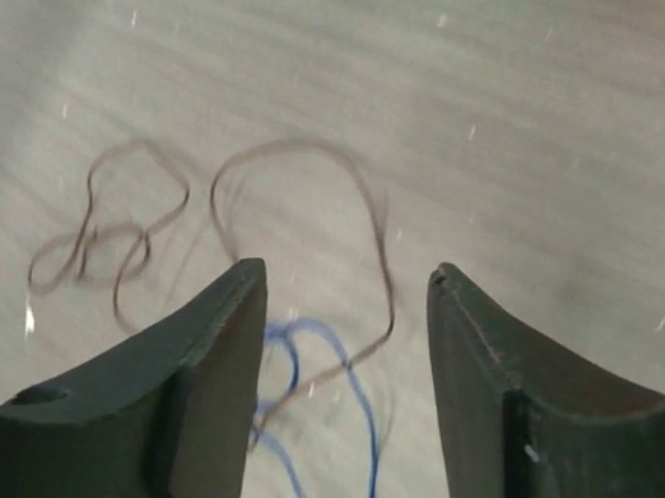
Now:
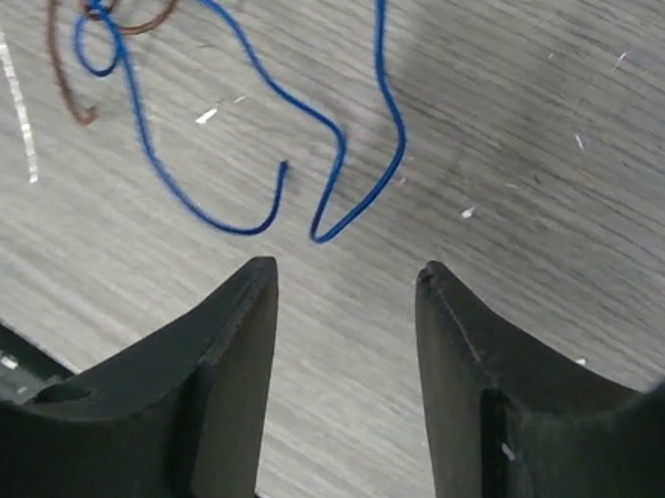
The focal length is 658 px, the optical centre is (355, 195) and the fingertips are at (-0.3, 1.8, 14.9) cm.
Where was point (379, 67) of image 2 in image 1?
[371, 497]
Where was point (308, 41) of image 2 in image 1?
[332, 471]
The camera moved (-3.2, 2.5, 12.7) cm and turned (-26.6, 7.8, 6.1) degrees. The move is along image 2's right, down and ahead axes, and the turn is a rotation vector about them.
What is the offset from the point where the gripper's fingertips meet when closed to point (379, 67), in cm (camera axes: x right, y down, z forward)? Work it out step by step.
In image 1: (371, 497)
Lens distortion: small
Without the rotation = (371, 497) rotated by (26.6, -7.8, -6.1) degrees = (296, 175)
Shift in y = 175 - 67 = 108 px
Pixels from centre = 175 - 195 = -20 px
Depth = (focal length × move down - pixels from centre × move ahead) / shift = (658 × 2.5 - (-20) × 12.7) / 108 = (1645 - (-254)) / 108 = 1899 / 108 = 17.6 cm
Right of the camera = (x - centre x) × depth / focal length = (379 - 355) × 17.6 / 658 = 0.6 cm
Down from the camera = (y - centre y) × depth / focal length = (67 - 195) × 17.6 / 658 = -3.4 cm
From the fingertips = (right, down, depth) - fingertips = (0.6, -3.4, 17.6) - (-0.3, 1.8, 14.9) = (0.9, -5.2, 2.7) cm
Between the fingers? no
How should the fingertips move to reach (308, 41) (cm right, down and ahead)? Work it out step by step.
In image 1: (332, 471)
Lens distortion: small
Without the rotation = (332, 471) rotated by (26.6, -7.8, -6.1) degrees = (257, 158)
Shift in y = 158 - 41 = 117 px
Pixels from centre = 158 - 195 = -37 px
Depth = (focal length × move down - pixels from centre × move ahead) / shift = (658 × 2.5 - (-37) × 12.7) / 117 = (1645 - (-469.9)) / 117 = 2114.9 / 117 = 18.1 cm
Right of the camera = (x - centre x) × depth / focal length = (308 - 355) × 18.1 / 658 = -1.3 cm
Down from the camera = (y - centre y) × depth / focal length = (41 - 195) × 18.1 / 658 = -4.2 cm
From the fingertips = (right, down, depth) - fingertips = (-1.3, -4.2, 18.1) - (-0.3, 1.8, 14.9) = (-1.0, -6.0, 3.2) cm
Between the fingers? no
